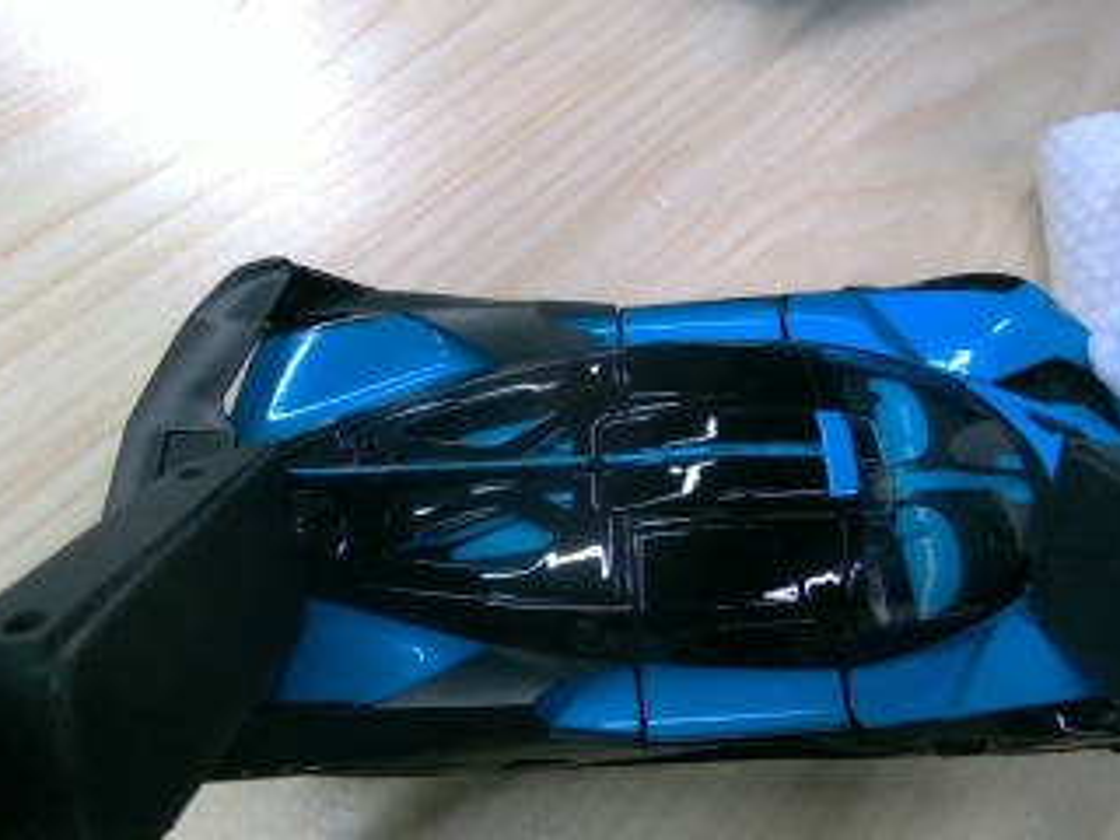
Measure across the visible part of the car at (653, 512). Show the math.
True size ≈ 6.0 cm
Edges: (649, 305), (658, 760)
Size in pixels = √((658 − 649)² + (760 − 305)²) = 455 px
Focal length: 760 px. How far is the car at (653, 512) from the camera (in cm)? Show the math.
Distance from the camera = focal length × true size / size in pixels = 760 × 6.0 / 455 = 10.0 cm
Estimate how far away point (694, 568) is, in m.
0.092
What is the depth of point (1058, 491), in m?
0.081
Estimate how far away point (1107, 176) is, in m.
0.135
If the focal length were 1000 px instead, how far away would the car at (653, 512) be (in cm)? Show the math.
Distance from the camera = focal length × true size / size in pixels = 1000 × 6.0 / 455 = 13.2 cm
